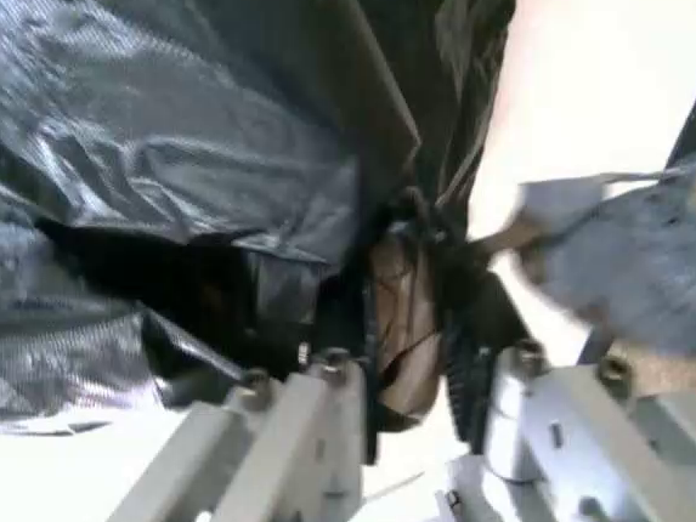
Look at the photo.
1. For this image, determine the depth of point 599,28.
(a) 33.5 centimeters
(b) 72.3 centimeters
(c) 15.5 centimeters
a
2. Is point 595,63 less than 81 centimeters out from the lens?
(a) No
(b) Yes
b
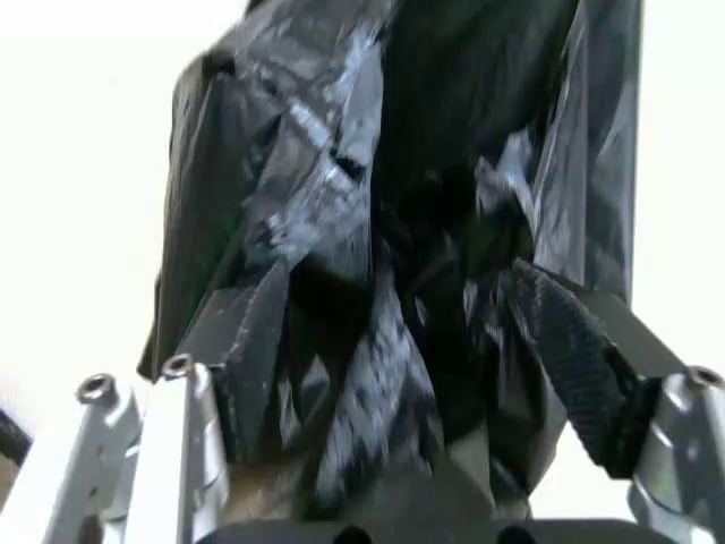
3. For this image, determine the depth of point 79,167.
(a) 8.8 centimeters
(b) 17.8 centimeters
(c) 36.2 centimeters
c
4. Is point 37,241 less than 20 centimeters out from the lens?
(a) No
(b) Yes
a
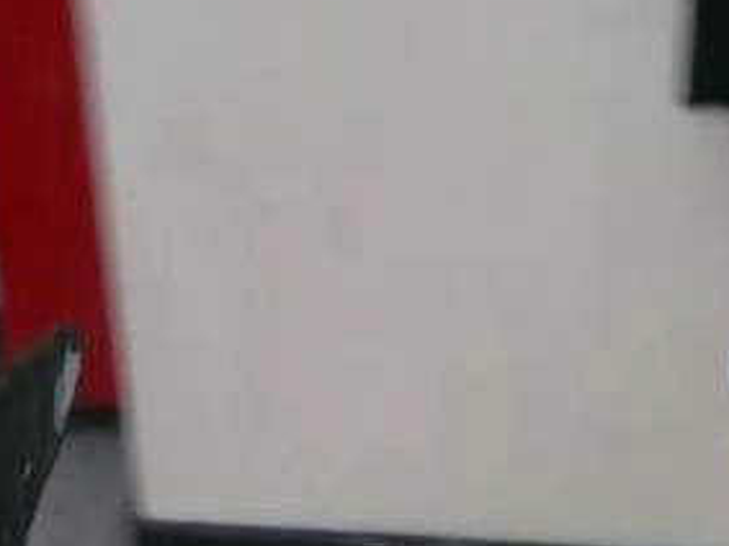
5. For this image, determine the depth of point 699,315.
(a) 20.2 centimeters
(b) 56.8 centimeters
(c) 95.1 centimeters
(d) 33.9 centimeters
b
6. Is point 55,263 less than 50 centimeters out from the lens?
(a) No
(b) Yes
a
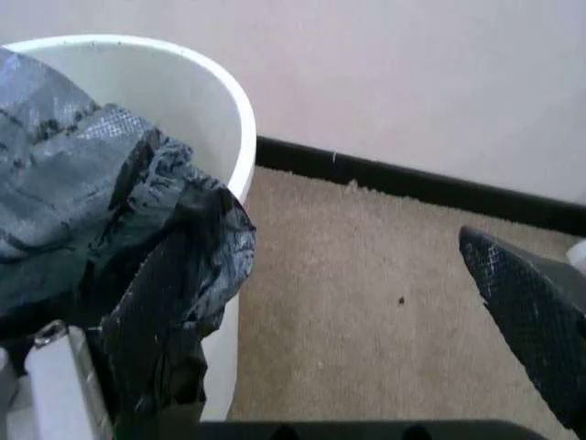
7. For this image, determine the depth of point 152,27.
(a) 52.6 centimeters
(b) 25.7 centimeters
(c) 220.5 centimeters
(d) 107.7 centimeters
a
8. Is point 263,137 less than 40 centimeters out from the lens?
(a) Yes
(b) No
b
